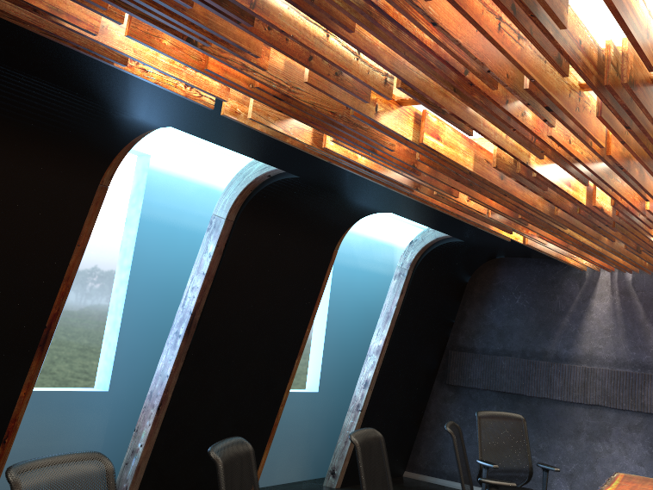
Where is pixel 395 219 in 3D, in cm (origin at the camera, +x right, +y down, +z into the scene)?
(104, -39, 1134)

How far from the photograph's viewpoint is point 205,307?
22.1ft

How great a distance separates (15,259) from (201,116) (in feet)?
5.28

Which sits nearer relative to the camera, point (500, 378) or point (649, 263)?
point (649, 263)

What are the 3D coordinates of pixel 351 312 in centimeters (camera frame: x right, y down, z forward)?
(34, 90, 1044)

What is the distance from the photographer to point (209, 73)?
3.57 meters

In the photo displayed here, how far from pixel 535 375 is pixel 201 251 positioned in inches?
203

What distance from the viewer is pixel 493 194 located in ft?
18.3

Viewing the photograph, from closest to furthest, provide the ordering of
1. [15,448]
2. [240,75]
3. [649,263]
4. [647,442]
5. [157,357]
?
[240,75] < [15,448] < [157,357] < [649,263] < [647,442]

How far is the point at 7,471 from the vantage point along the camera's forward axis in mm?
2740

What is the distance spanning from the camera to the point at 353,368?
10.5m

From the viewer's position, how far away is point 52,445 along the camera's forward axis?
6.76 m

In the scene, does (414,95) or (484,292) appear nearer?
(414,95)

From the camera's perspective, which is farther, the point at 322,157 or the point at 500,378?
the point at 500,378

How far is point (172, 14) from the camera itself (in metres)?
2.91

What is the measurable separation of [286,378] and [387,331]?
1814mm

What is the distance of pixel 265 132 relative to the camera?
456 centimetres

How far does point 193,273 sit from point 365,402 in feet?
11.6

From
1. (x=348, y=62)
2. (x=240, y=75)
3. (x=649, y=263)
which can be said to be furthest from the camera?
(x=649, y=263)

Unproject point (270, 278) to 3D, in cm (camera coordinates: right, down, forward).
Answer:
(-53, 31, 729)

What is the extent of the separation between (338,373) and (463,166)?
5918mm

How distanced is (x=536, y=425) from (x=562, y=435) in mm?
343

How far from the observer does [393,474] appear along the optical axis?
10481mm
